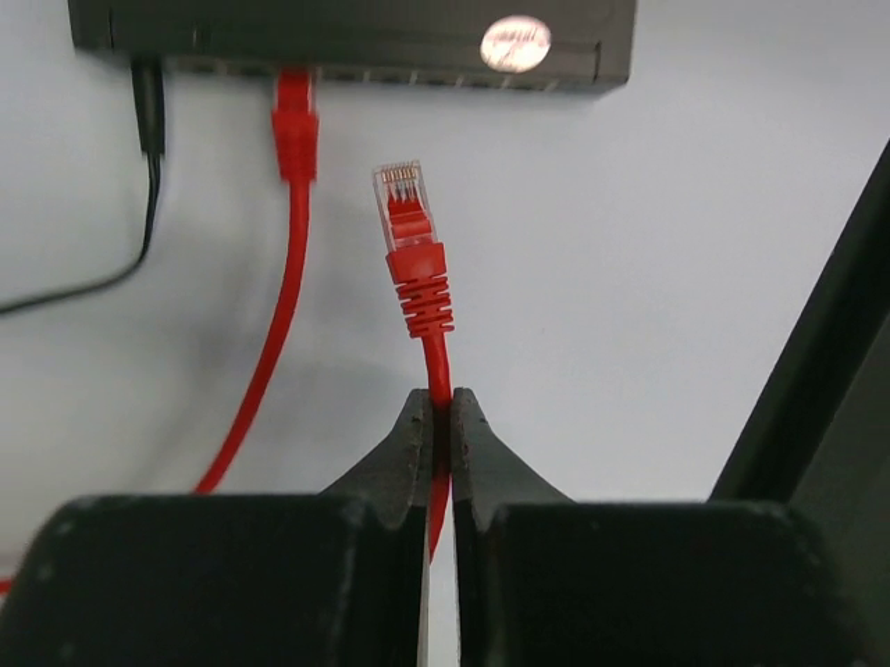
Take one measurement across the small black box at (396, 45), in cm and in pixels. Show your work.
Actual size ≈ 15.8 cm
Edges: (77, 45), (630, 45)
Apparent size = 630 − 77 = 553 px
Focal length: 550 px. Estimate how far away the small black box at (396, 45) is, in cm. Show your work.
Depth = focal length × actual size ÷ apparent size = 550 × 15.8 ÷ 553 = 15.7 cm
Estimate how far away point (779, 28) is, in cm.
18.7
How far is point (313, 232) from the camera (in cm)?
18.9
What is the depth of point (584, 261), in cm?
20.0
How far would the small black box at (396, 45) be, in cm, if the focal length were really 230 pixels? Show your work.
Depth = focal length × actual size ÷ apparent size = 230 × 15.8 ÷ 553 = 6.6 cm
